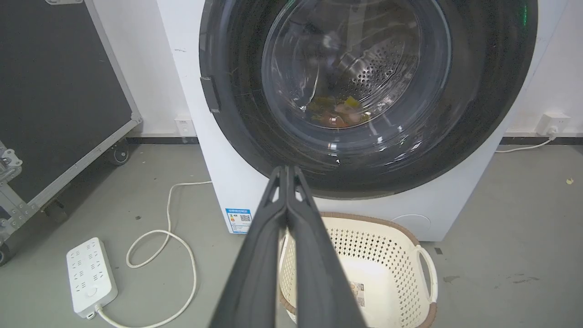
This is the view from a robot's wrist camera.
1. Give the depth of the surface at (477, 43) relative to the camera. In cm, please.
30.6 centimeters
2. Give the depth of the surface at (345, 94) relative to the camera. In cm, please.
43.9 centimeters
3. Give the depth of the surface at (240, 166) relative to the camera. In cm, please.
51.6 centimeters
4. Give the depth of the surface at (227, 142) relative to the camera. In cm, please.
47.8 centimeters
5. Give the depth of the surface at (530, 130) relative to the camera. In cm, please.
95.3 centimeters
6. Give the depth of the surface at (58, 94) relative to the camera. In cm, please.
73.1 centimeters
